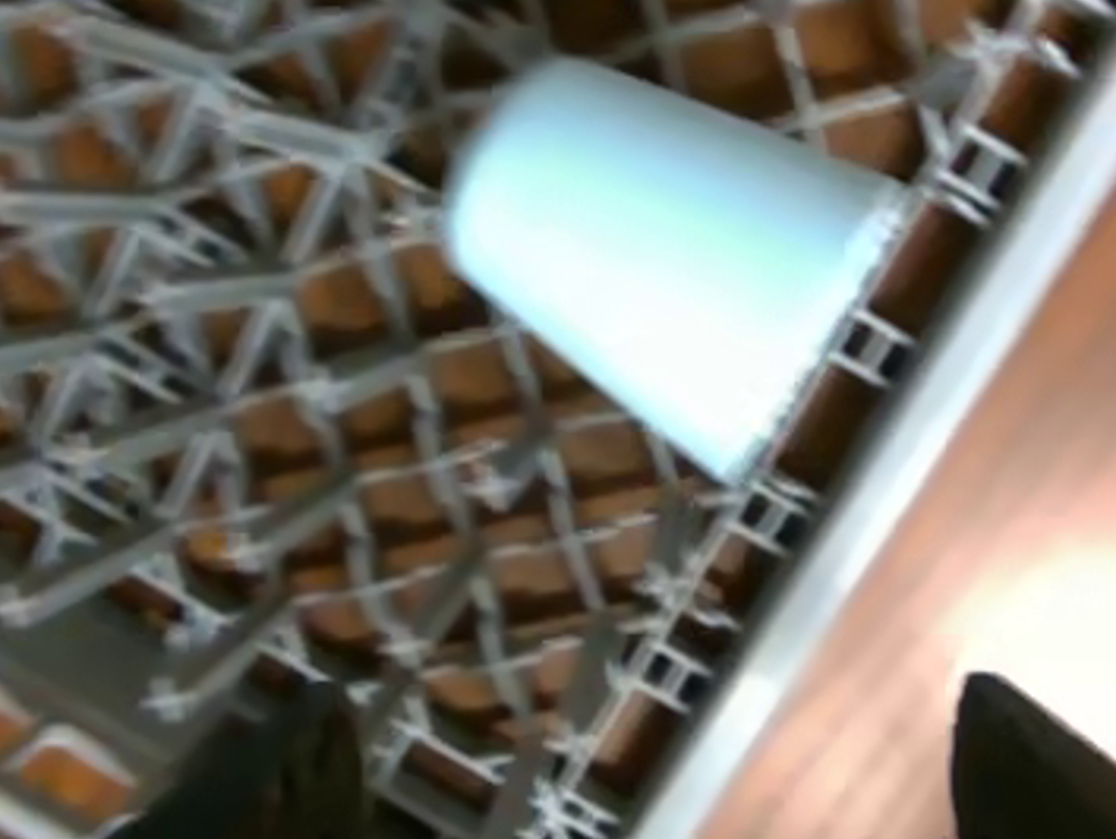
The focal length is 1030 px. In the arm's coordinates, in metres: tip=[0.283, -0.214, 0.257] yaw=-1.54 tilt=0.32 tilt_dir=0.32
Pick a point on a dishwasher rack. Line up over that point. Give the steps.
Dishwasher rack: pixel (14, 301)
Spot straight below the gripper: (711, 402)
Error right in the image ≈ -0.258 m
Error up in the image ≈ 0.034 m
Image right, in the arm's axes = (cos(yaw), sin(yaw)) = (cos(-1.54), sin(-1.54)) = (0.031, -1.000)
Image up, in the arm's axes = (-sin(yaw), cos(yaw)) = (1.000, 0.031)
Move = error right · image right + error up · image up = -0.258 · (0.031, -1.000) + 0.034 · (1.000, 0.031) = (0.026, 0.259) m
New position = tip + move = (0.283, -0.214) + (0.026, 0.259) = (0.309, 0.045) m
Distance to move = √(0.026² + 0.259²) = 0.260 m
Lined up already (within 0.02 m)? 0.260 ≥ 0.02, so no
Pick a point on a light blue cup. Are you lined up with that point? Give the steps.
Light blue cup: pixel (657, 253)
Spot straight below the gripper: (711, 402)
Error right in the image ≈ -0.007 m
Error up in the image ≈ 0.049 m
Image right, in the arm's axes = (cos(yaw), sin(yaw)) = (cos(-1.54), sin(-1.54)) = (0.031, -1.000)
Image up, in the arm's axes = (-sin(yaw), cos(yaw)) = (1.000, 0.031)
Move = error right · image right + error up · image up = -0.007 · (0.031, -1.000) + 0.049 · (1.000, 0.031) = (0.049, 0.009) m
New position = tip + move = (0.283, -0.214) + (0.049, 0.009) = (0.332, -0.205) m
Distance to move = √(0.049² + 0.009²) = 0.050 m
Lined up (within 0.02 m)? 0.050 ≥ 0.02, so no
